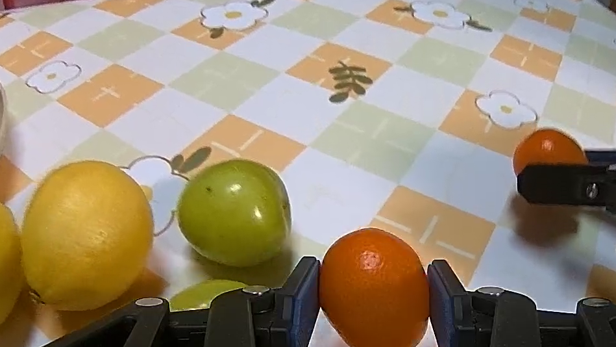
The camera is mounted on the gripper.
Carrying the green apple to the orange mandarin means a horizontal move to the right in the frame.
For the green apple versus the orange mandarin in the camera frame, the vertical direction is up.
